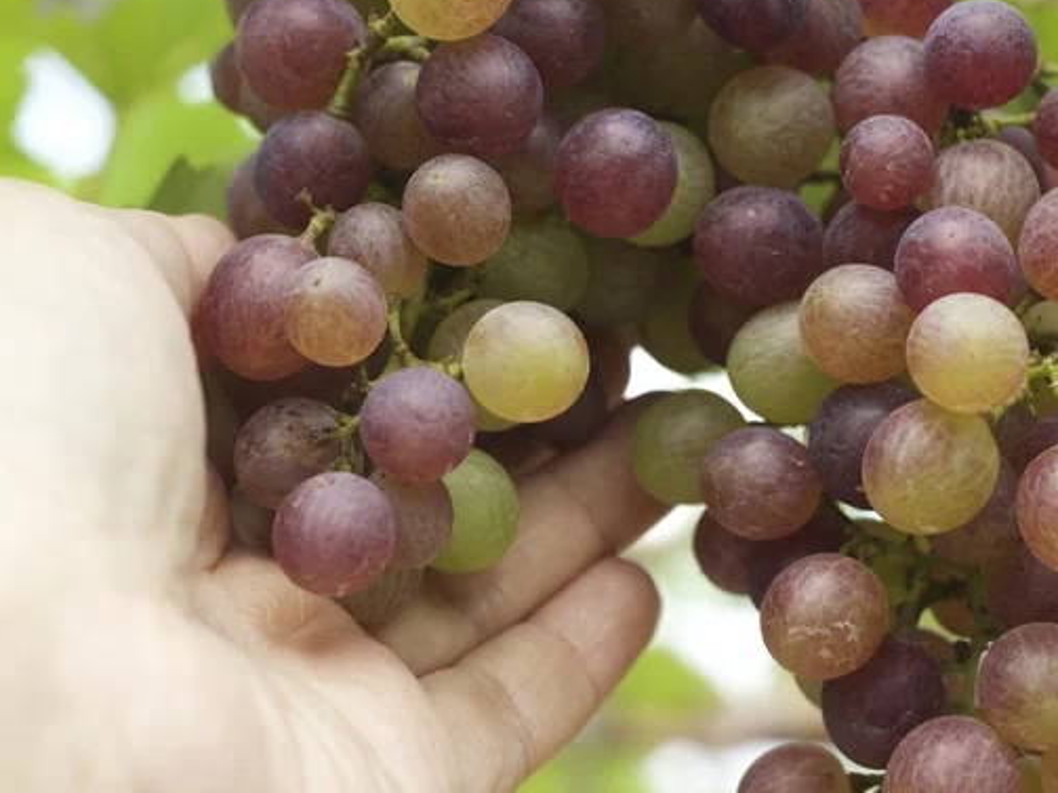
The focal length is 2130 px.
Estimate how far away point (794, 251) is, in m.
0.31
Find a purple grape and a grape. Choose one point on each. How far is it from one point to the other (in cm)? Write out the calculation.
Purple grape: at (255, 308), depth ≈ 30.3 cm
Grape: at (930, 468), depth ≈ 27.8 cm
Offset across the image ≈ 9.3 cm
Depth offset = 30.3 - 27.8 = 2.5 cm
Straight-line distance = √(offset across the image² + depth offset²) = √(9.3² + 2.5²) = 9.6 cm
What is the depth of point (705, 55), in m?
0.33
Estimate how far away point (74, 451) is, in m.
0.29
